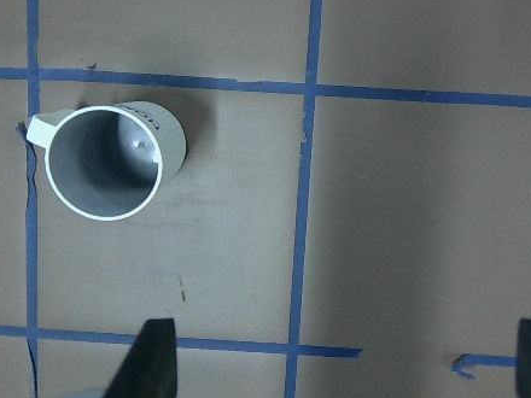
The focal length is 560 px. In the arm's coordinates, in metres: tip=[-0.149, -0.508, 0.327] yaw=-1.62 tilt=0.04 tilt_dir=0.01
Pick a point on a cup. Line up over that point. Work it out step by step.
Cup: at (109, 157)
Going straight down, the gripper lands at: (317, 169)
Offset right in the image ≈ -0.183 m
Offset up in the image ≈ 0.015 m
Image right, in the arm's axes = (cos(yaw), sin(yaw)) = (cos(-1.62), sin(-1.62)) = (-0.049, -0.999)
Image up, in the arm's axes = (-sin(yaw), cos(yaw)) = (0.999, -0.049)
Move = offset right × image right + offset up × image up = -0.183 × (-0.049, -0.999) + 0.015 × (0.999, -0.049) = (0.024, 0.182) m
Goal = tip + move = (-0.149, -0.508) + (0.024, 0.182) = (-0.125, -0.326) m
Distance to move = √(0.024² + 0.182²) = 0.184 m
Lined up before moving (within 0.02 m)? 0.184 ≥ 0.02, so no
